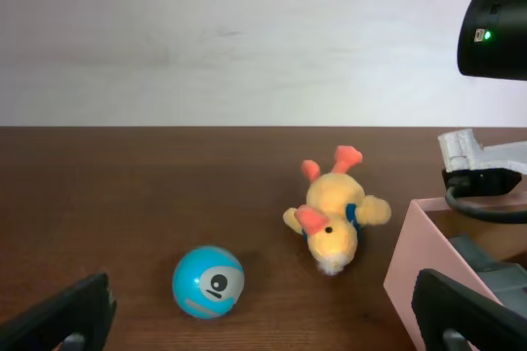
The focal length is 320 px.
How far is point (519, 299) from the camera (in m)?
0.208
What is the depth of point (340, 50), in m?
0.556
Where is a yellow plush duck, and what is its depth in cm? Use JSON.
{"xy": [340, 210], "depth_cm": 32.7}
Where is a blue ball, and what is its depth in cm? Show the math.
Location: (208, 279)
Edges: (208, 246), (208, 318)
Size in pixels = 318 - 246 = 72 px
True size ≈ 5.5 cm
Depth = focal length × true size / size in pixels = 320 × 5.5 / 72 = 24.4 cm
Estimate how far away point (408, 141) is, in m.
0.580
